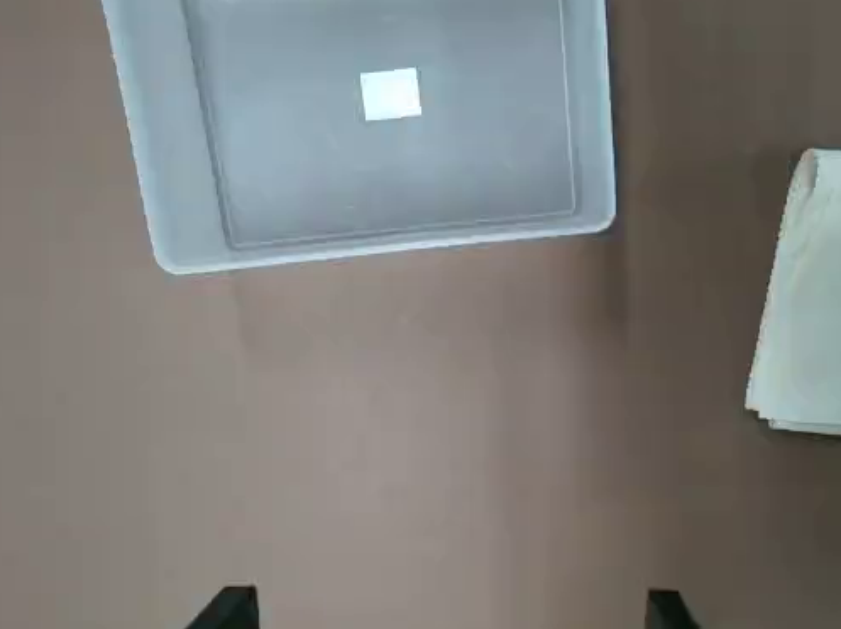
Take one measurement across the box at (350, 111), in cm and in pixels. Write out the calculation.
Real span ≈ 33.1 cm
Edge pixels: (127, 124), (610, 97)
Span in pixels = √((610 - 127)² + (124 - 97)²) = 484 px
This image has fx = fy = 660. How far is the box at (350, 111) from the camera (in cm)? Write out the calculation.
Distance = focal length · real span / span in pixels = 660 · 33.1 / 484 = 45.1 cm
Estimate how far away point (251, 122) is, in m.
0.536
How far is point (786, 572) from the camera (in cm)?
61.0
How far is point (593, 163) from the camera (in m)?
0.491
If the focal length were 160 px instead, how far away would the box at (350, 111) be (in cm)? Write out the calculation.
Distance = focal length · real span / span in pixels = 160 · 33.1 / 484 = 10.9 cm
